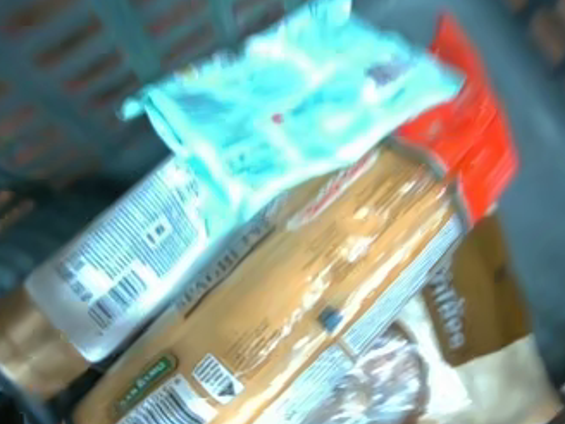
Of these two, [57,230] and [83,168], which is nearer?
[83,168]

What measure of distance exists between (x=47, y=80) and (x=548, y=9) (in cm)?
24.1

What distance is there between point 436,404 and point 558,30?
0.20 metres

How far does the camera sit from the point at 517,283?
0.29m

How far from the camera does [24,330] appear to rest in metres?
0.22

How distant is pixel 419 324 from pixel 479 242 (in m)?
0.05

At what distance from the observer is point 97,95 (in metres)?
0.22

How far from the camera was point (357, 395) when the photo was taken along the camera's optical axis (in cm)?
27.3

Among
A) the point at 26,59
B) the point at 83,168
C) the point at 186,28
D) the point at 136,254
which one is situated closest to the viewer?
the point at 26,59

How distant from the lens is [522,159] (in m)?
0.31

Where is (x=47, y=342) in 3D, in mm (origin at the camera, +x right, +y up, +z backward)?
(-93, -52, -224)

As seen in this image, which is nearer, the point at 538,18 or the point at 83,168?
the point at 83,168

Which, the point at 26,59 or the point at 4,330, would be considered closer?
the point at 26,59

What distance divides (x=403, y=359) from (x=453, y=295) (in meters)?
0.04

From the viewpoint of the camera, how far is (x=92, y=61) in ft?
0.65

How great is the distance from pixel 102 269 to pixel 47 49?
0.09 metres

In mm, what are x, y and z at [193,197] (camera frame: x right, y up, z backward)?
(-39, 6, -250)

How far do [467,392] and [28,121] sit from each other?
232mm

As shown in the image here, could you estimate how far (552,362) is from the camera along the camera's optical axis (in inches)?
11.46

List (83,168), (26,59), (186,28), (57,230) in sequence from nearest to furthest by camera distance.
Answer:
(26,59)
(186,28)
(83,168)
(57,230)

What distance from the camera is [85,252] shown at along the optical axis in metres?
0.23

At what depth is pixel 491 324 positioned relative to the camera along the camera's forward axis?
0.914 feet

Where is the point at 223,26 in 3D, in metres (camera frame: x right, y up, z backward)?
(-0.024, 0.075, -0.230)
